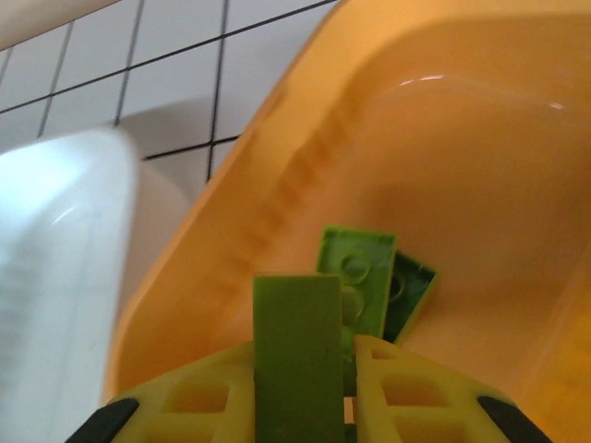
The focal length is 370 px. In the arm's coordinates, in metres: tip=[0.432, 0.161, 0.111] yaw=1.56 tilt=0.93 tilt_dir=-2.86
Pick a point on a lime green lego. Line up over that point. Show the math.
Lime green lego: pixel (297, 332)
Going straight down, the gripper lands at: (303, 359)
Offset right in the image: about 0.007 m
Offset up in the image: about 0.004 m
Image right, in the arm's axes = (cos(yaw), sin(yaw)) = (cos(1.56), sin(1.56)) = (0.011, 1.000)
Image up, in the arm's axes = (-sin(yaw), cos(yaw)) = (-1.000, 0.011)
Move = offset right * image right + offset up * image up = 0.007 * (0.011, 1.000) + 0.004 * (-1.000, 0.011) = (-0.004, 0.007) m
Goal = tip + move = (0.432, 0.161) + (-0.004, 0.007) = (0.428, 0.168) m
Distance to move = sqrt((-0.004)^2 + 0.007^2) = 0.008 m
Already lined up (within 0.02 m)? 0.008 < 0.02, so yes
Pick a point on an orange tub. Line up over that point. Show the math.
Orange tub: pixel (462, 138)
Going straight down, the gripper lands at: (303, 359)
Offset right in the image: about 0.059 m
Offset up in the image: about 0.111 m
Image right, in the arm's axes = (cos(yaw), sin(yaw)) = (cos(1.56), sin(1.56)) = (0.011, 1.000)
Image up, in the arm's axes = (-sin(yaw), cos(yaw)) = (-1.000, 0.011)
Move = offset right * image right + offset up * image up = 0.059 * (0.011, 1.000) + 0.111 * (-1.000, 0.011) = (-0.110, 0.060) m
Goal = tip + move = (0.432, 0.161) + (-0.110, 0.060) = (0.322, 0.221) m
Distance to move = sqrt((-0.110)^2 + 0.060^2) = 0.125 m
Already lined up (within 0.02 m)? 0.125 >= 0.02, so no
